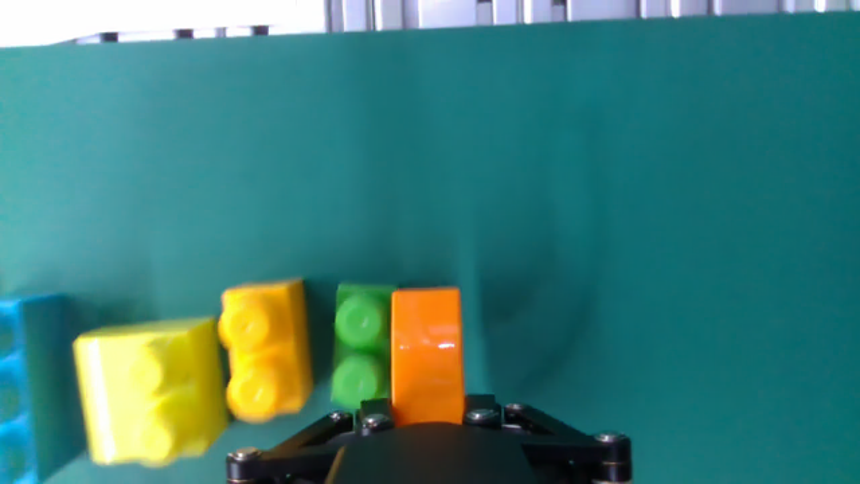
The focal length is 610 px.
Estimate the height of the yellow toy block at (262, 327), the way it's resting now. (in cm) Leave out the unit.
5.7
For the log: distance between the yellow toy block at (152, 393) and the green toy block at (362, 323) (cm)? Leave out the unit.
10.0
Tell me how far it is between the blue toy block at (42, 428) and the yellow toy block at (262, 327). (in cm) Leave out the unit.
13.6
